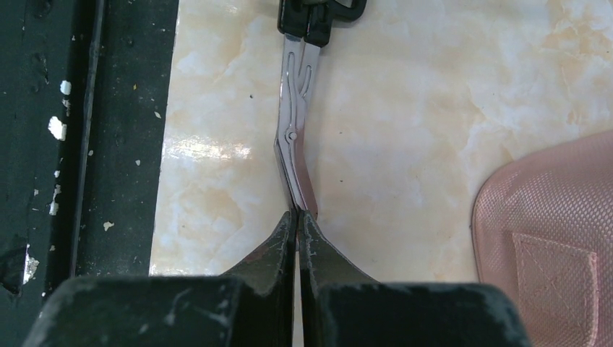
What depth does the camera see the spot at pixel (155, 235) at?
Approximately 14.6 cm

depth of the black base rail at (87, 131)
Approximately 15.5 cm

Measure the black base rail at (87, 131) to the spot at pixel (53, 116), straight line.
Approximately 1.8 cm

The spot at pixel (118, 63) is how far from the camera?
Approximately 15.5 cm

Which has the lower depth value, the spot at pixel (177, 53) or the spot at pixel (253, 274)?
The spot at pixel (253, 274)

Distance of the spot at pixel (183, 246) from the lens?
Approximately 14.8 cm

